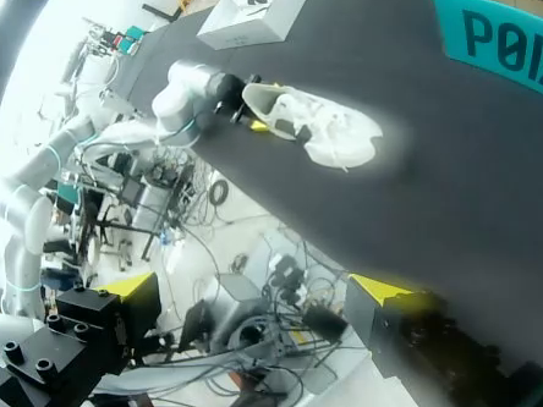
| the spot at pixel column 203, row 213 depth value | 1.934 metres |
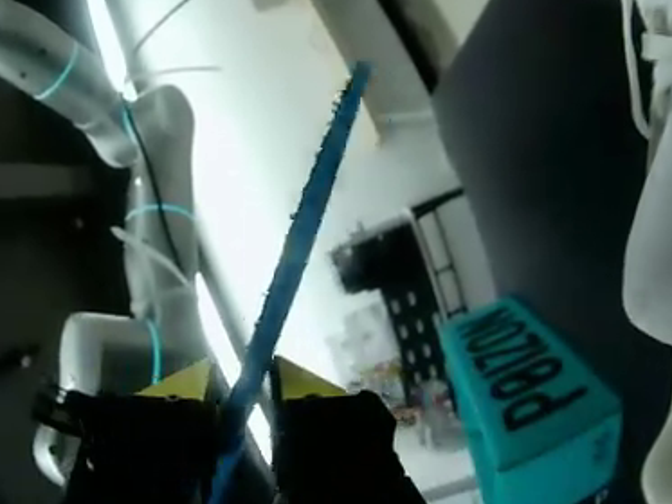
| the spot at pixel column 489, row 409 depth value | 0.415 metres |
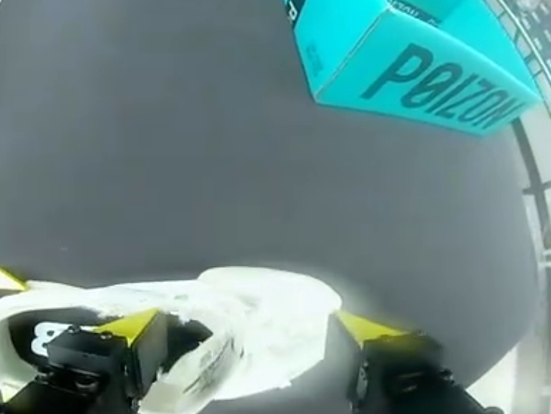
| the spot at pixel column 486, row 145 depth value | 0.471 metres |
